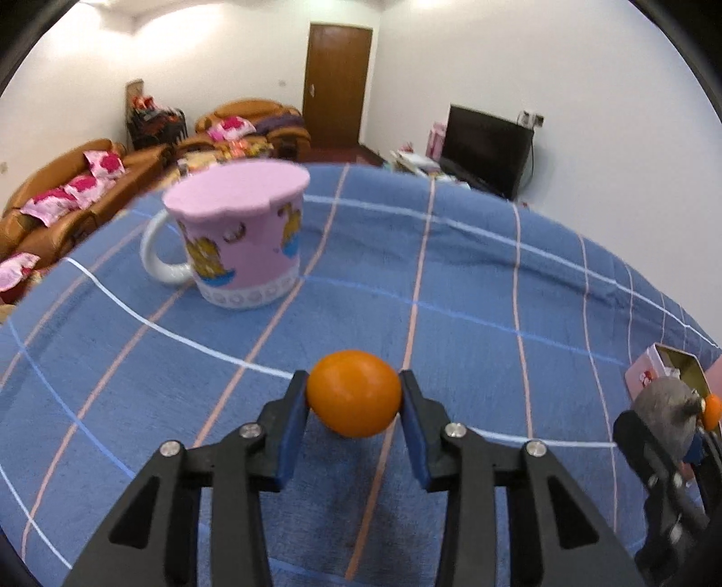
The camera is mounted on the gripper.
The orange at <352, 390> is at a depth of 97 millimeters.
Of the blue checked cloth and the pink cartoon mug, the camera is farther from the blue checked cloth.
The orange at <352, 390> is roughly 37 millimeters across.
